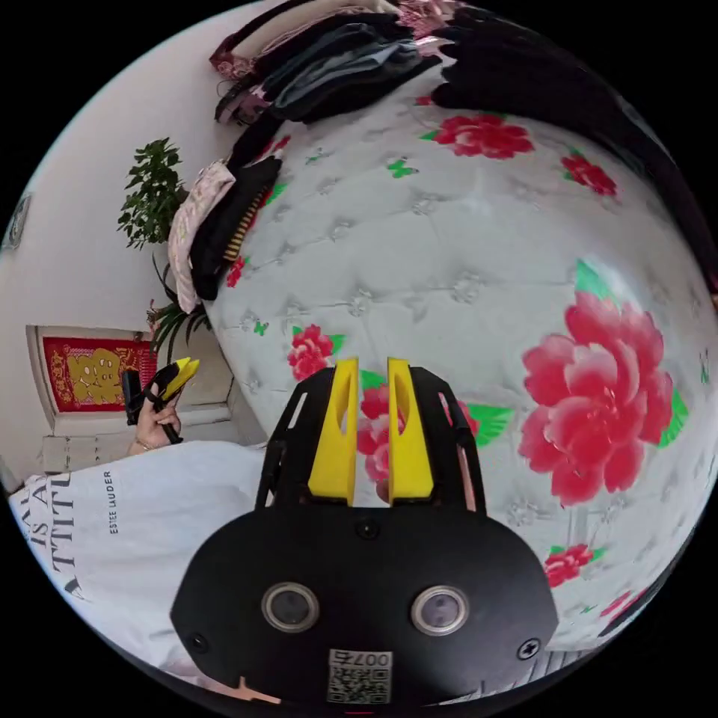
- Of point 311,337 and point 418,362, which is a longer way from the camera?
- Point 311,337.
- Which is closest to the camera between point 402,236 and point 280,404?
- Point 402,236.
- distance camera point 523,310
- ~16.4cm.
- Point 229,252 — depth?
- ~44.0cm.
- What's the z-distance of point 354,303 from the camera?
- ~26.6cm.
